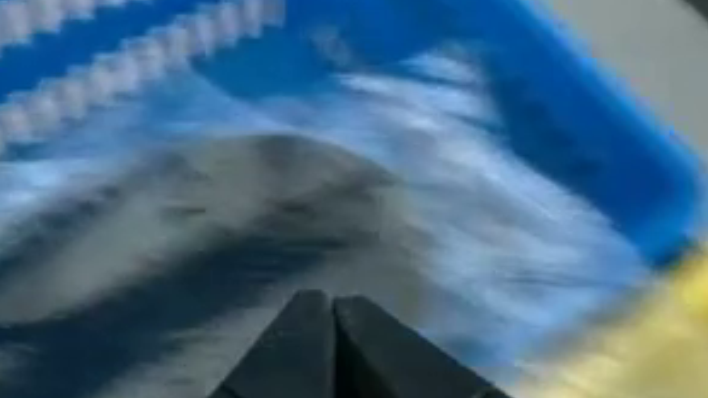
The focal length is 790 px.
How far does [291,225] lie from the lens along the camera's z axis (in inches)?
5.11

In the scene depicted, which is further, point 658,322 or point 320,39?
point 320,39

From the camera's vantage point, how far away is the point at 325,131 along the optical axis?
138mm

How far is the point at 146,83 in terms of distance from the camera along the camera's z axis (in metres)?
0.17

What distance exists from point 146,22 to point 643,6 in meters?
1.09

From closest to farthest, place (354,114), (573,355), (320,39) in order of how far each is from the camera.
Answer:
(573,355) < (354,114) < (320,39)

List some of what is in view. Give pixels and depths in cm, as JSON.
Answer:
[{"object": "blue slotted plastic bin", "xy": [571, 112], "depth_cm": 13.3}]

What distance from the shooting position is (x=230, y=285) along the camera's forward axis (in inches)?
5.02

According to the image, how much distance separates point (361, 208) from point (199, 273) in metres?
0.03

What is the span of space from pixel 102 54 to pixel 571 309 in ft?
0.34

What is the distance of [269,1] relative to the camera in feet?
0.58

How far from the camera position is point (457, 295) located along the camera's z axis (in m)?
0.12

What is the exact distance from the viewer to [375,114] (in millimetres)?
142

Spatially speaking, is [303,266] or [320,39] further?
[320,39]

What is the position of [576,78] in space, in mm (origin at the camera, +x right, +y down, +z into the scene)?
(35, -19, 130)

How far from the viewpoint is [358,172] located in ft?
0.43

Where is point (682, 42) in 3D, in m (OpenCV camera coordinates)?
(0.435, -0.211, 1.118)

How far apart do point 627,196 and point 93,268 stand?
3.42 inches
